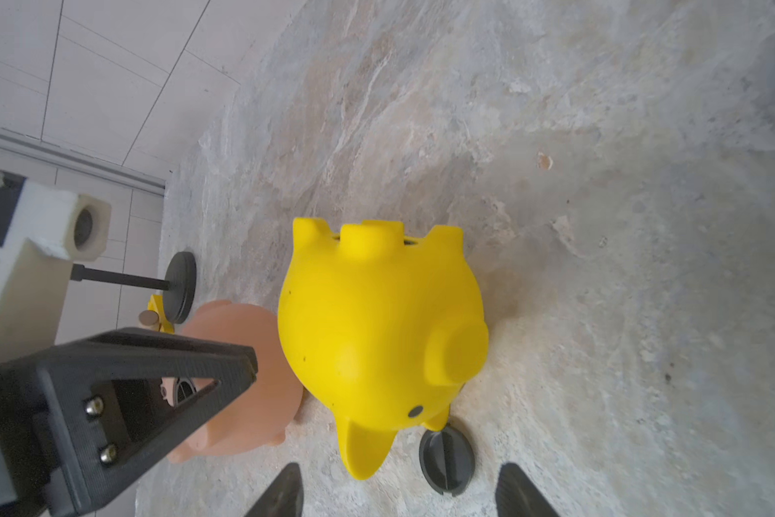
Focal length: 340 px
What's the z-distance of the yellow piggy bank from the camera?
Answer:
13.5 cm
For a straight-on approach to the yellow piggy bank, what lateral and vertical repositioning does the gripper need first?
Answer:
left 0.8 cm; up 1.2 cm
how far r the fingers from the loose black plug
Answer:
12.1 cm
